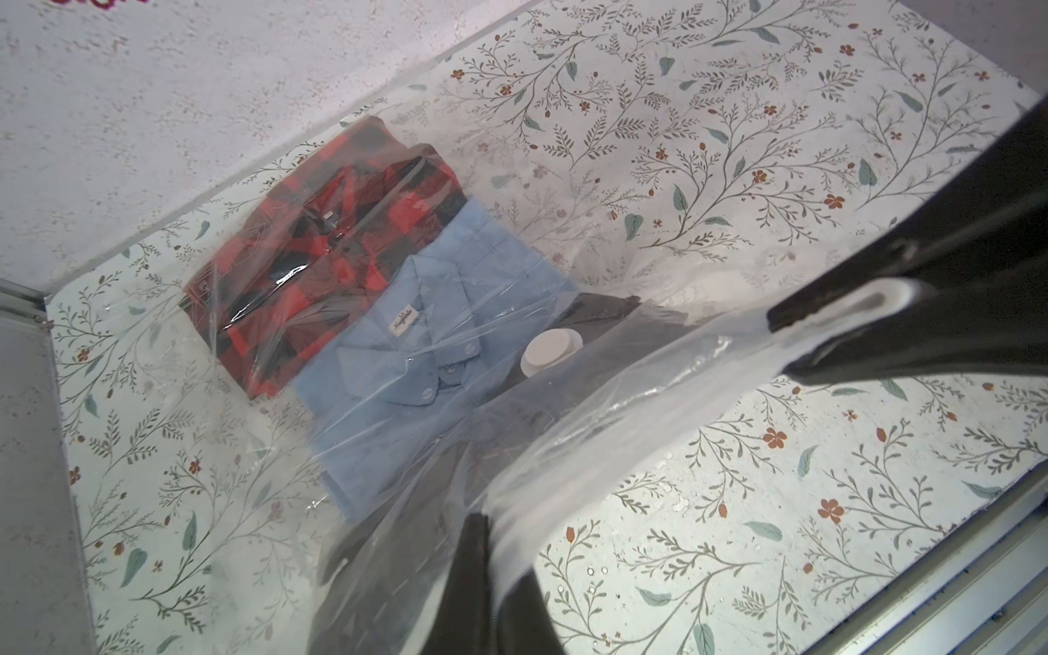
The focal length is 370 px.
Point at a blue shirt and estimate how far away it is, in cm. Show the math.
Location: (431, 351)
Endpoints: (320, 463), (526, 245)
Apparent size = sqrt((526 - 320)^2 + (463 - 245)^2) = 300 px
Physical size: about 29.8 cm
Depth = focal length * physical size / apparent size = 370 * 29.8 / 300 = 36.8 cm
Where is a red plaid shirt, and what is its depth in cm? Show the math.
Location: (373, 196)
Endpoints: (212, 348), (431, 146)
Apparent size = sqrt((431 - 212)^2 + (348 - 146)^2) = 298 px
Physical size: about 33.8 cm
Depth = focal length * physical size / apparent size = 370 * 33.8 / 298 = 42.0 cm
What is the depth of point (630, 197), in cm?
40.9
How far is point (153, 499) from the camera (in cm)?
37.8
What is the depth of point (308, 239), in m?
0.43
